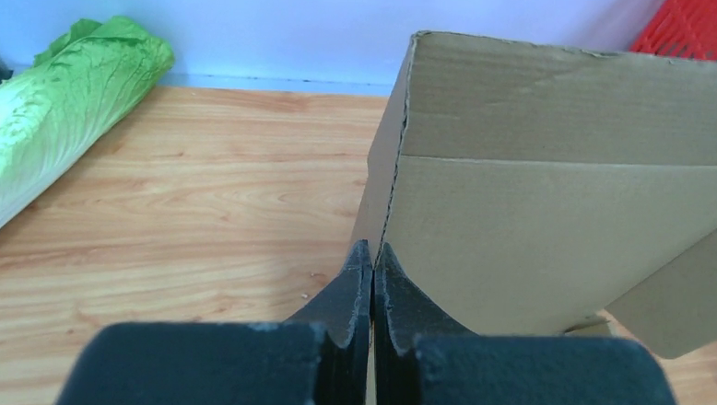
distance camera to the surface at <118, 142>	410 mm
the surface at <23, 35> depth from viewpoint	418 mm
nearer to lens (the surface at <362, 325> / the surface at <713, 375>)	the surface at <362, 325>
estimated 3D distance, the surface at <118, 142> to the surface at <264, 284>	211 mm
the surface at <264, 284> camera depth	368 mm
